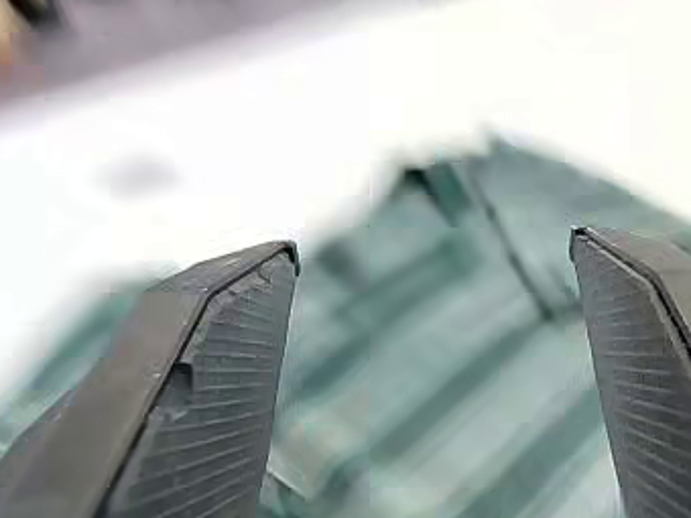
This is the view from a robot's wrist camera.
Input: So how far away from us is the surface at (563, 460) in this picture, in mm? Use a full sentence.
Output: In camera coordinates, the surface at (563, 460) has a depth of 224 mm.
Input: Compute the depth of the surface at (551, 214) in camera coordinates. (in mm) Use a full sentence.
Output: The distance between the lens and the surface at (551, 214) is 331 mm.
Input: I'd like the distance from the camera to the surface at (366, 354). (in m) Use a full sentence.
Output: The surface at (366, 354) has a depth from the camera of 0.269 m.
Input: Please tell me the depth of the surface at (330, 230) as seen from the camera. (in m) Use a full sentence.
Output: The z-distance from the camera to the surface at (330, 230) is 0.340 m.
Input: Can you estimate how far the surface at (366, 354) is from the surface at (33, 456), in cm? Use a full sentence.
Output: Taking depth into account, the surface at (33, 456) and the surface at (366, 354) are 21.4 cm apart.
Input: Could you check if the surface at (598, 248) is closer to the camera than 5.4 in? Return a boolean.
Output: True
